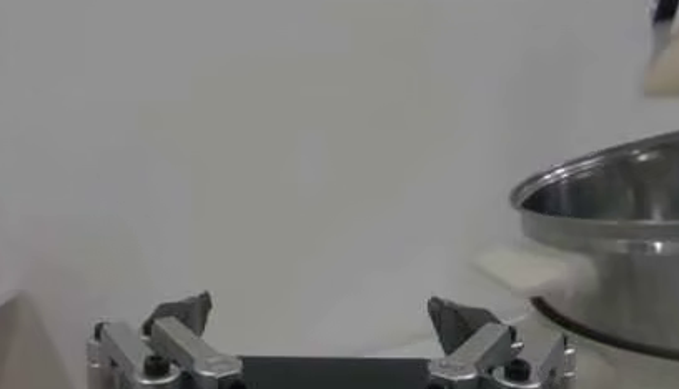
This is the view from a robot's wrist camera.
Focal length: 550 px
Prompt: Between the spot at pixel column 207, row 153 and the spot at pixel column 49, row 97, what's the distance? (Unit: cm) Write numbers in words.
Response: Twenty-two centimetres.

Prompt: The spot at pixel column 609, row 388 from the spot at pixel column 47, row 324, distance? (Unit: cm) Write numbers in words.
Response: Sixty-seven centimetres.

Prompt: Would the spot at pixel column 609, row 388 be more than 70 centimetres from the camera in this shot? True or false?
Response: False.

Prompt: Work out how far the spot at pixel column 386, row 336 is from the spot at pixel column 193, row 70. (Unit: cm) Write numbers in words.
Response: Forty-three centimetres.

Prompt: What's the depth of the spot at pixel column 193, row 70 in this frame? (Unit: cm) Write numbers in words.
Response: Sixty-eight centimetres.

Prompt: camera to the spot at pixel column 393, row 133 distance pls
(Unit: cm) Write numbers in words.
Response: Seventy-one centimetres.

